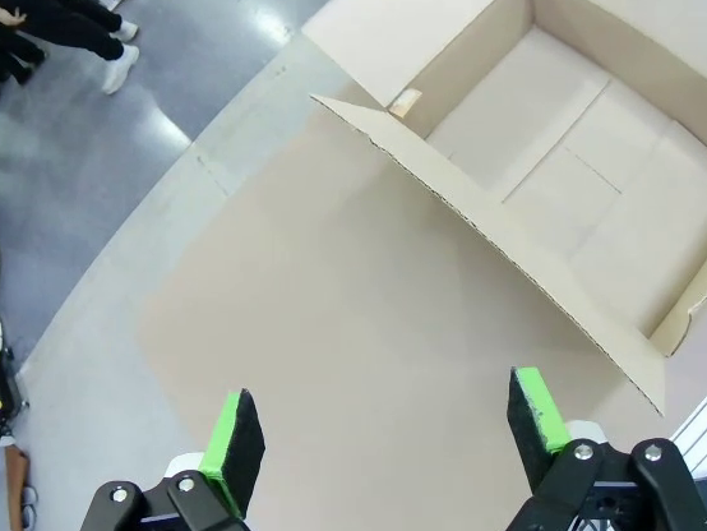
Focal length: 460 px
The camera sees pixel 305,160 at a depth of 59.5 cm.
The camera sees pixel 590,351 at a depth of 43.7 cm.
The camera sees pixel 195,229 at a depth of 174.6 cm.
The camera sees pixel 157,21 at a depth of 216.0 cm.
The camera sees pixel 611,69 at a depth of 46.7 cm.
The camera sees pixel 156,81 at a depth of 203.6 cm.
